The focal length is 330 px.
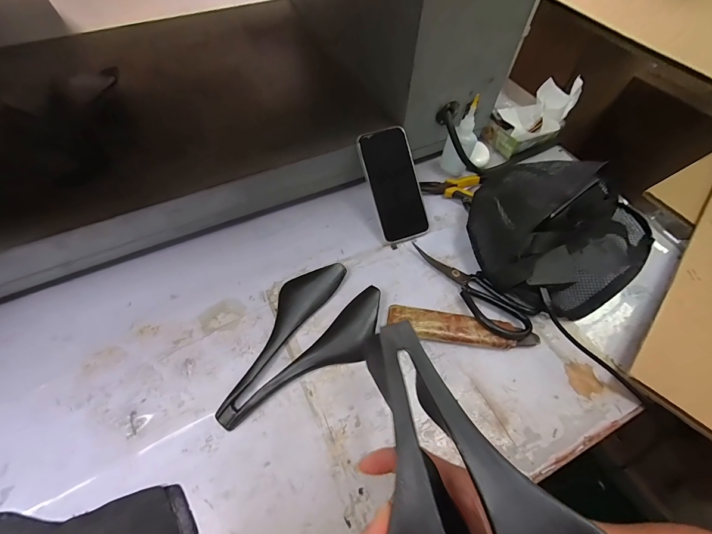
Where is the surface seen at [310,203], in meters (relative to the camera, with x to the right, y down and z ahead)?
(-0.074, -0.103, 0.542)

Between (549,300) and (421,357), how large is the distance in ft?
0.83

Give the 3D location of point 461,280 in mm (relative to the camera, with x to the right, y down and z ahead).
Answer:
(148, 19, 467)

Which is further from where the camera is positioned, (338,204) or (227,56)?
(227,56)

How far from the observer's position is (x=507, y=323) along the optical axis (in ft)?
1.39

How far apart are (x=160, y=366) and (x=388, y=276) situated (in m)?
0.31

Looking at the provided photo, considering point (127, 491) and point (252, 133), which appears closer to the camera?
point (127, 491)

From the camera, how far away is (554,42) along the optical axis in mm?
637

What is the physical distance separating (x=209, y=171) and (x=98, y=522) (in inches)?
16.44

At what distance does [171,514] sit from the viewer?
328 millimetres

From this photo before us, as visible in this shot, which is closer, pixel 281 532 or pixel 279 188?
pixel 281 532

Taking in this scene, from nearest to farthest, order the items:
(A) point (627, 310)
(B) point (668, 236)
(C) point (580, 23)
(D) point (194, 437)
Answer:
1. (D) point (194, 437)
2. (A) point (627, 310)
3. (B) point (668, 236)
4. (C) point (580, 23)

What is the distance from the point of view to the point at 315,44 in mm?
637

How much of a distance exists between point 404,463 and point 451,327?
0.746 feet

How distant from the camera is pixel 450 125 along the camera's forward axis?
0.52m

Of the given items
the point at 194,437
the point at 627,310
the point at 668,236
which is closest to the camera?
the point at 194,437

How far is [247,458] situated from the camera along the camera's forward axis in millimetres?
356

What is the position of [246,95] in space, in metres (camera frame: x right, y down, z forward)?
(-0.184, -0.288, 0.561)

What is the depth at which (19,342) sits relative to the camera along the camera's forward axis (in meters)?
0.42

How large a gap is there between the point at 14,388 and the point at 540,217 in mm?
693

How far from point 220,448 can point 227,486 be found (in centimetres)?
3.8

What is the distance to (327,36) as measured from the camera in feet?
2.12

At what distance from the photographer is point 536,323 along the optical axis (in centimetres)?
44.2
